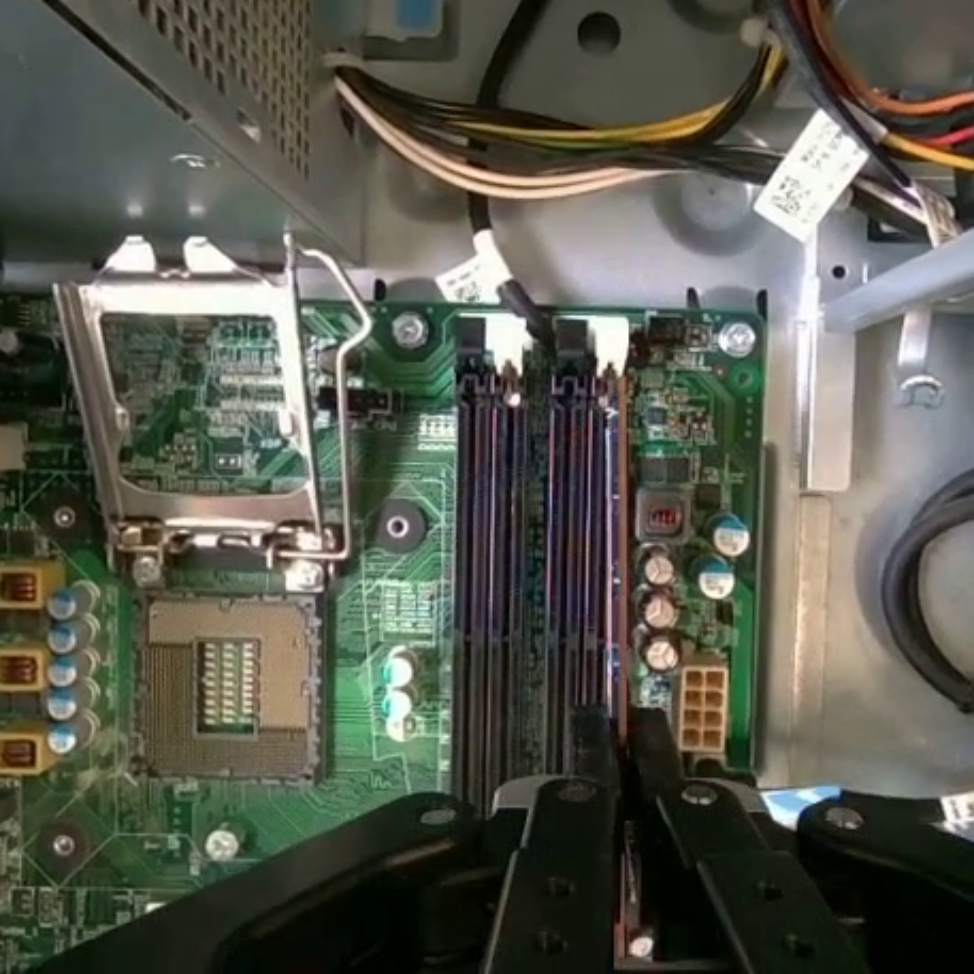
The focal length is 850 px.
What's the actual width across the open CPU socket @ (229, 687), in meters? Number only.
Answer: 0.041
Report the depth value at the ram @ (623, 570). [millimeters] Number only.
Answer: 177
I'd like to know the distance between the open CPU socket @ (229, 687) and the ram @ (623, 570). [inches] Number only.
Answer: 3.7
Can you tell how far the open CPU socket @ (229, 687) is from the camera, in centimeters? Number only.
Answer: 18.9
